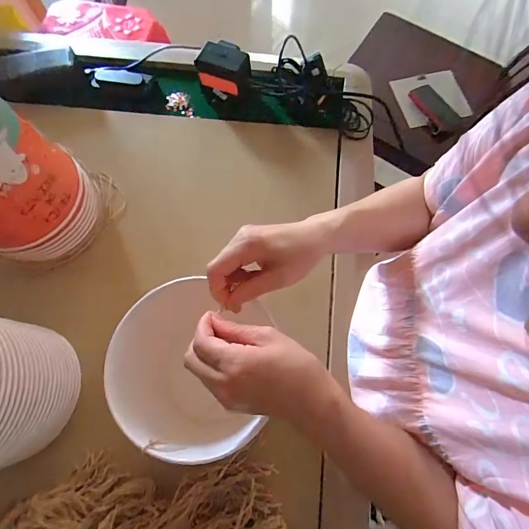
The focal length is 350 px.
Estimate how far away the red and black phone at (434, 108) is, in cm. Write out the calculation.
Edge pixels: (414, 88), (453, 129)
Physical span parallel to the image plane ≈ 16.1 cm
Span in pixels = √((453 − 414)² + (129 − 88)²) = 57 px
Distance = focal length × physical span ÷ span in pixels = 350 × 16.1 ÷ 57 = 98.9 cm
